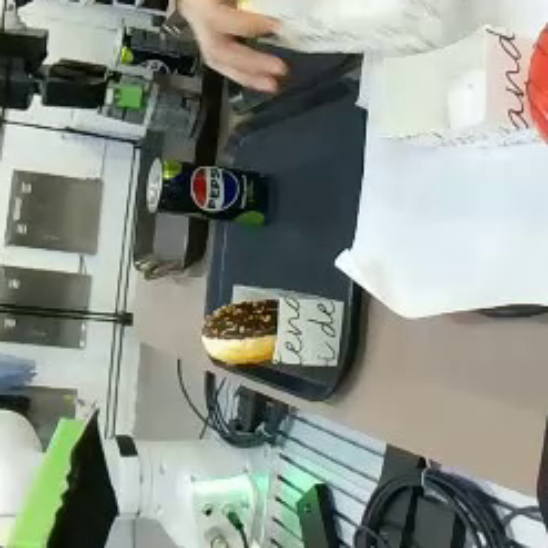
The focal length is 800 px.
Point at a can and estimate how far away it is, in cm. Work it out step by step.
Pixel: (203, 191)
Opposite edges: (147, 183), (268, 199)
Size in pixels = sqrt((268 - 147)**2 + (199 - 183)**2) = 122 px
Actual size ~ 11.9 cm
Depth = focal length * actual size / size in pixels = 800 * 11.9 / 122 = 78.0 cm
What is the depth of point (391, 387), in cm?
54.3
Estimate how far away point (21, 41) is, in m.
0.80
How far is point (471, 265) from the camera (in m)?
0.44
